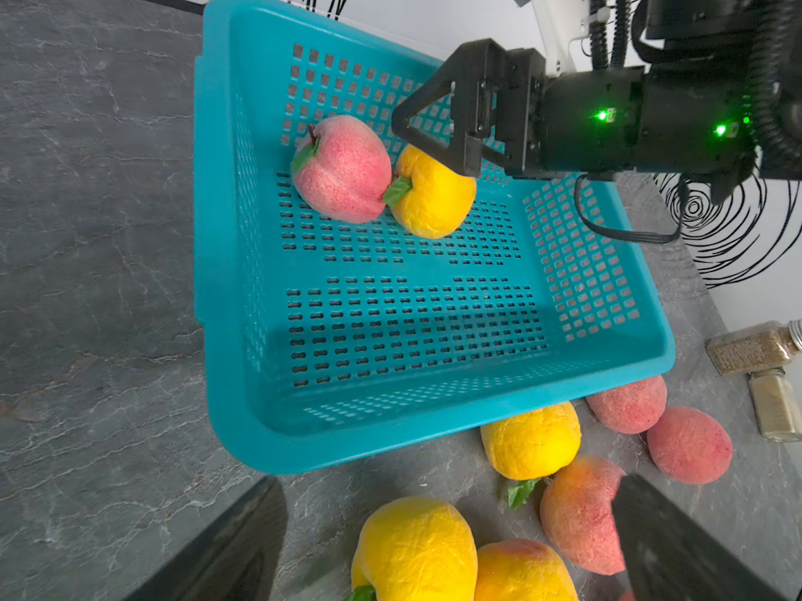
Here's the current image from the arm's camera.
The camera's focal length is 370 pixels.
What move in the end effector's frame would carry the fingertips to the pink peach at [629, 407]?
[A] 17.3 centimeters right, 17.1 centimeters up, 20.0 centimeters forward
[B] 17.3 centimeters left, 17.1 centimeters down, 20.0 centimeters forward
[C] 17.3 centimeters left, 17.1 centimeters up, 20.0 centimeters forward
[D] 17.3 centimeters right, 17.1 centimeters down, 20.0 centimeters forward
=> [D] 17.3 centimeters right, 17.1 centimeters down, 20.0 centimeters forward
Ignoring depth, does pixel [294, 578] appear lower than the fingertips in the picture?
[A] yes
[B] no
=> [A] yes
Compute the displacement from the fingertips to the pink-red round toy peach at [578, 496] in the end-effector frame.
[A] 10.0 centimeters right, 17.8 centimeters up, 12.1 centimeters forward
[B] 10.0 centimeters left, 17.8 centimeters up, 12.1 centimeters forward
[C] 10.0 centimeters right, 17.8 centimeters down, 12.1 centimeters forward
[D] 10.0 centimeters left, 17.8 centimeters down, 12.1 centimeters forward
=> [C] 10.0 centimeters right, 17.8 centimeters down, 12.1 centimeters forward
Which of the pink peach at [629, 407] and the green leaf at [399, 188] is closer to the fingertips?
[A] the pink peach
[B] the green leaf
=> [B] the green leaf
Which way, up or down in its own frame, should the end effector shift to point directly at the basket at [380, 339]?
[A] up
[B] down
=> [B] down
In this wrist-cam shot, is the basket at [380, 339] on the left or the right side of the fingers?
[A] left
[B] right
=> [A] left
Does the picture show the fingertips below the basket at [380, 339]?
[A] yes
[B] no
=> [A] yes
